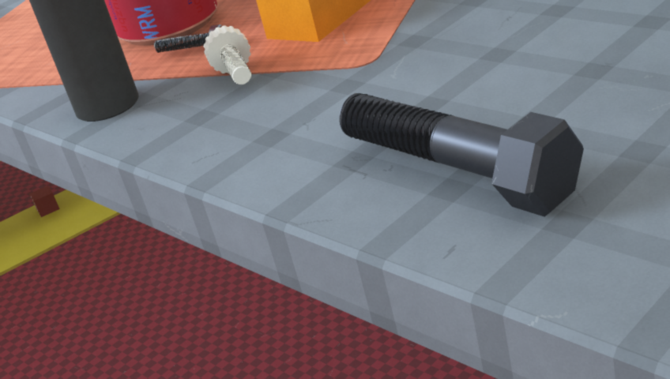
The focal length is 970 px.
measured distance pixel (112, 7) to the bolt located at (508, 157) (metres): 0.26
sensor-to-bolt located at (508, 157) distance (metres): 0.27
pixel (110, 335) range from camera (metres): 1.76
